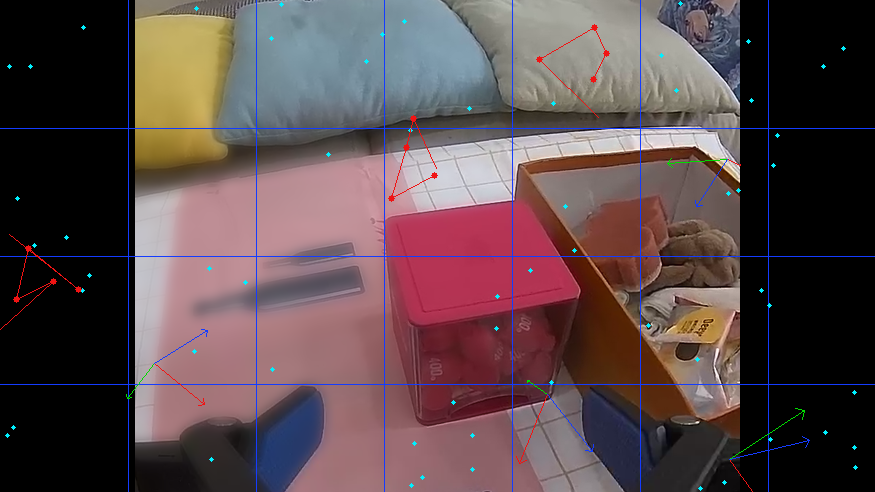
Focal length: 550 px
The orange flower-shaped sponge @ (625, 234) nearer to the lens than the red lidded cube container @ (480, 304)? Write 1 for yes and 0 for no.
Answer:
0
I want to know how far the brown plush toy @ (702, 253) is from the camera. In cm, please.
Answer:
43.2 centimetres from the camera.
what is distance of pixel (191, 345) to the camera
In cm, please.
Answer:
46.9 centimetres.
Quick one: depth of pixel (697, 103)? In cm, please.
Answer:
Approximately 82.8 centimetres.
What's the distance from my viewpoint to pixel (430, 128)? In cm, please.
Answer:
80.7 centimetres from the camera.
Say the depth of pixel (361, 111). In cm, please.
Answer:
Close to 74.6 centimetres.
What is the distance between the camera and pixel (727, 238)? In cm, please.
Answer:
43.3 centimetres.
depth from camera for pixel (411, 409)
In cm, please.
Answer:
42.0 centimetres from the camera.
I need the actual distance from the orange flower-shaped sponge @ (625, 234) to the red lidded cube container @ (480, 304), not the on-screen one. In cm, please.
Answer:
That's roughly 17.0 centimetres.
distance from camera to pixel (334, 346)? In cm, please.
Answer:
About 47.4 centimetres from the camera.
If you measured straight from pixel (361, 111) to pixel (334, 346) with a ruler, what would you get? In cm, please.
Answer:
It's about 38.9 centimetres.
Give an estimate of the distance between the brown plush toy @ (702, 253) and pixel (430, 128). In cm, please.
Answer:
Best guess: 48.1 centimetres.
